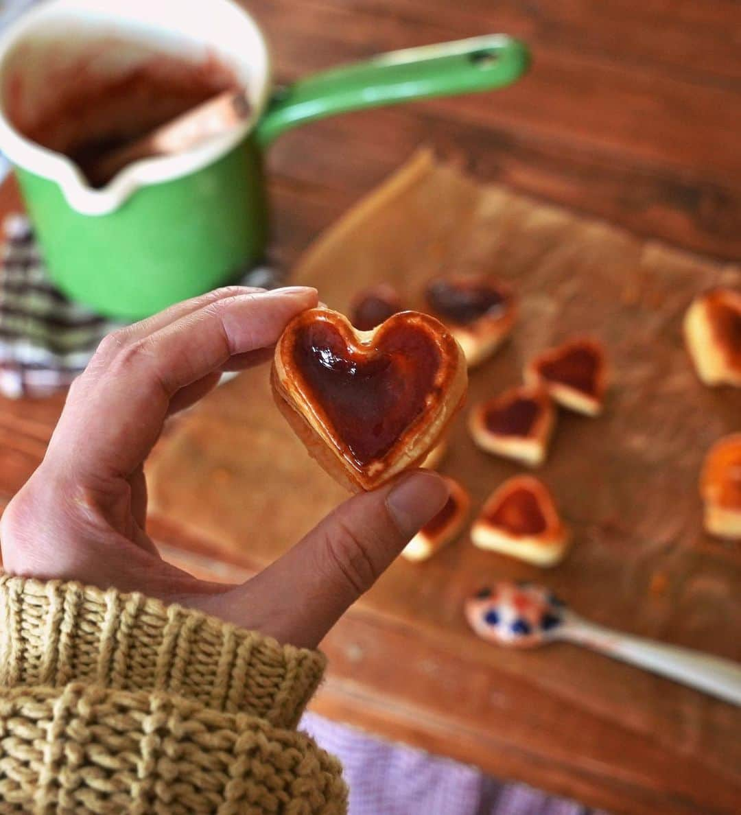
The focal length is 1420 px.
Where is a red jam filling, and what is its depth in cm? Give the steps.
Location: (368, 383)
Edges: (293, 352), (425, 407)
Apparent span = √((425 − 293)² + (407 − 352)²) = 143 px
Physical span ≈ 3.9 cm
Depth = focal length × physical span ÷ apparent span = 1420 × 3.9 ÷ 143 = 38.7 cm
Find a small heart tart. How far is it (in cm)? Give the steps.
Location: (368, 391)
Edges: (273, 383), (462, 399)
Apparent span = √((462 − 273)² + (399 − 383)²) = 190 px
Physical span ≈ 5.2 cm
Depth = focal length × physical span ÷ apparent span = 1420 × 5.2 ÷ 190 = 38.9 cm
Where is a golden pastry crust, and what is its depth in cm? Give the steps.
Location: (359, 350)
Edges: (276, 401), (464, 394)
Apparent span = √((464 − 276)² + (401 − 394)²) = 188 px
Physical span ≈ 5.2 cm
Depth = focal length × physical span ÷ apparent span = 1420 × 5.2 ÷ 188 = 39.3 cm
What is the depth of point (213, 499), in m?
0.559
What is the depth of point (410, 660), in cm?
52.1
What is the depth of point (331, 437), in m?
0.389
